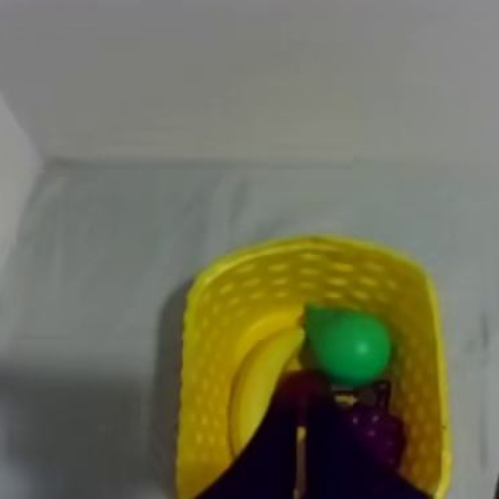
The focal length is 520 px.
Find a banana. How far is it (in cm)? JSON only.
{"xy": [272, 353], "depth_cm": 43.8}
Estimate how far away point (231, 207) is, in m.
0.52
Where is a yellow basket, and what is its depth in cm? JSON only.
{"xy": [331, 271], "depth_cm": 41.2}
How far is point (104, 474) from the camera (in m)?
0.41
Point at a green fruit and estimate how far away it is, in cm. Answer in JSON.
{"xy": [349, 340], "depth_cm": 40.2}
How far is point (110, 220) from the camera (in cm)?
52.3
